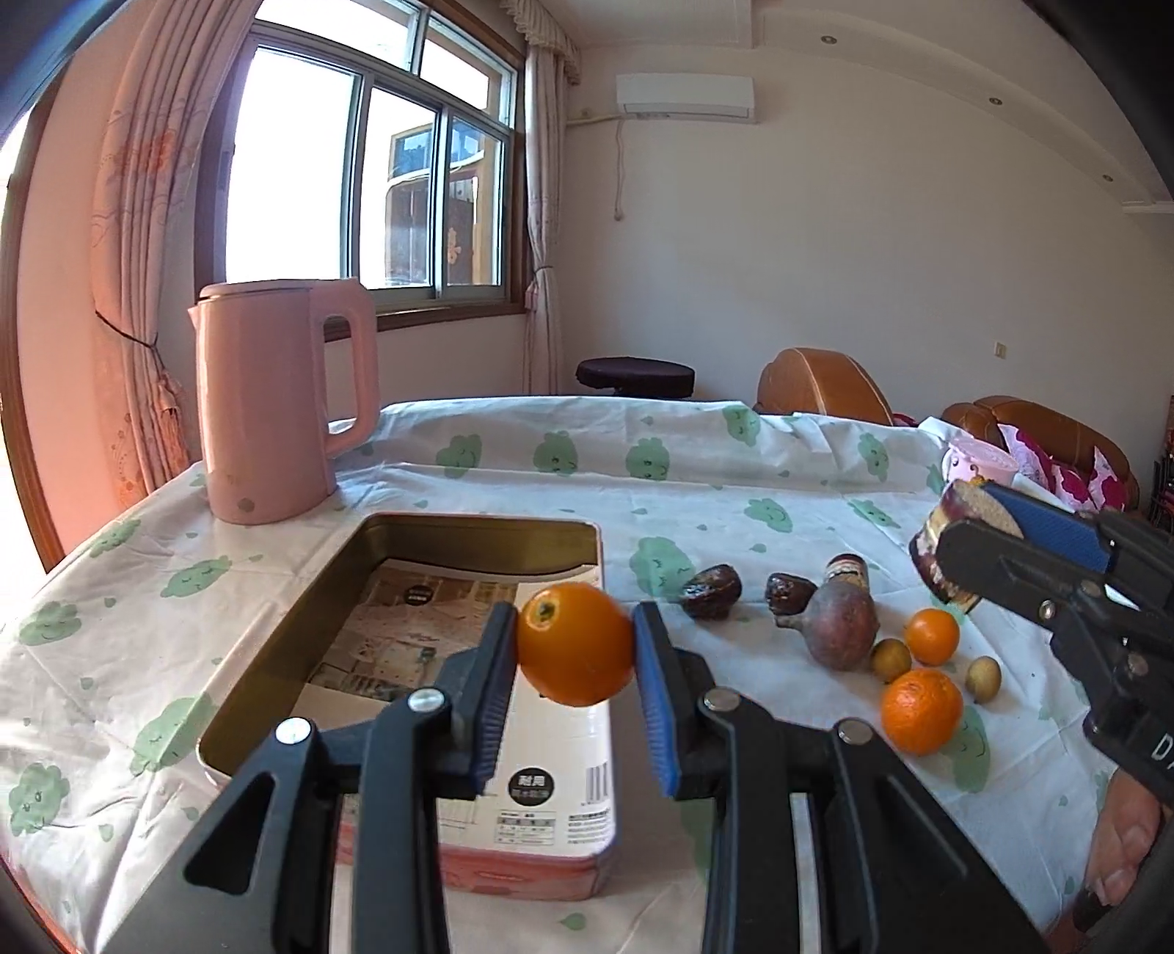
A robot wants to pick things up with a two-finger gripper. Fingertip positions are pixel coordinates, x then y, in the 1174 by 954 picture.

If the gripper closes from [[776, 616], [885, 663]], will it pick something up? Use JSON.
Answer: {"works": true}

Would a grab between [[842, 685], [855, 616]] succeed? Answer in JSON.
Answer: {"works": true}

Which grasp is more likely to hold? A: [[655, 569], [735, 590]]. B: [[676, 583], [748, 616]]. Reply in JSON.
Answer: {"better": "B", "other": "slips"}

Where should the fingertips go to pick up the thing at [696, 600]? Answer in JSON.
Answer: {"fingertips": [[666, 589], [752, 609]]}

